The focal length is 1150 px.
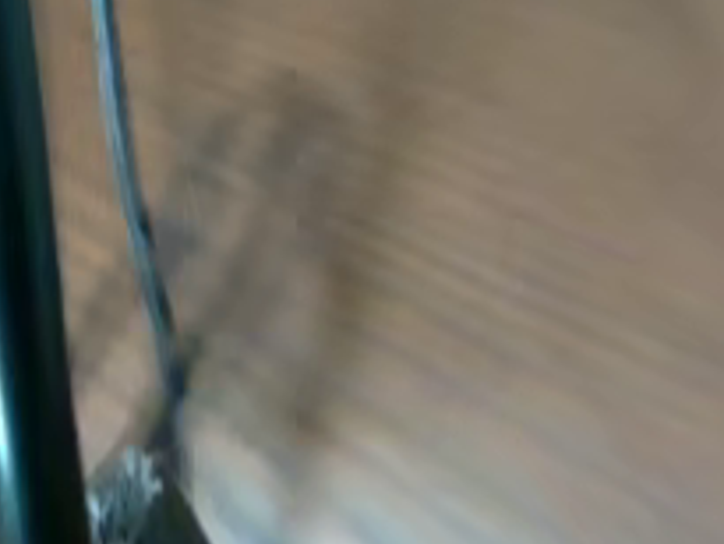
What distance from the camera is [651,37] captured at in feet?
1.012

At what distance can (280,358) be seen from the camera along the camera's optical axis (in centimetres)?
32.5

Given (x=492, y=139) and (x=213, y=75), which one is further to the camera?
(x=213, y=75)

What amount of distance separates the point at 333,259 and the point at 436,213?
0.030 meters

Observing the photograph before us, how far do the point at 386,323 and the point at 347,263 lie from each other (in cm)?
1.9

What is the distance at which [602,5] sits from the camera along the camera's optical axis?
313 millimetres

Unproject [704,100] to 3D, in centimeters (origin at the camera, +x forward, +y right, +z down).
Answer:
(30.4, 8.0, -4.2)

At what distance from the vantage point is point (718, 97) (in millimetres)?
303

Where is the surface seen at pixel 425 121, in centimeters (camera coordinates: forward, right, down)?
(32.2, 1.6, -4.1)

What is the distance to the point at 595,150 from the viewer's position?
1.013 feet

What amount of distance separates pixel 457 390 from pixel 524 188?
5.4cm

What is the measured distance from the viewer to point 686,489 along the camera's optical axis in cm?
29.4

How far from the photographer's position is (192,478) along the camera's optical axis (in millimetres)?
327

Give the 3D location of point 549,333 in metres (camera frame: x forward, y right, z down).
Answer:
(0.307, 0.044, 0.015)

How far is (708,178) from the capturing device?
301 millimetres

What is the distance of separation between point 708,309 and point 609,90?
0.058 m

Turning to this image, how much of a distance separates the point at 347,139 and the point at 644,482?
112 mm

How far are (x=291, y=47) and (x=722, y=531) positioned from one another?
6.40 inches

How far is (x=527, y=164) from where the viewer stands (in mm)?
313
